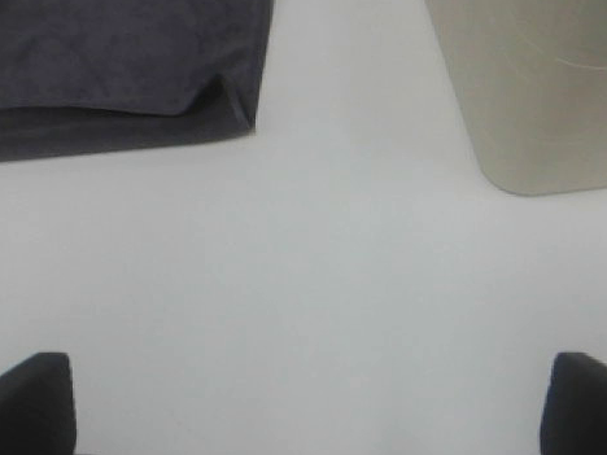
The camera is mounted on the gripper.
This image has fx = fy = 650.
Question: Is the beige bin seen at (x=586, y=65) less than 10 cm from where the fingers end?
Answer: No.

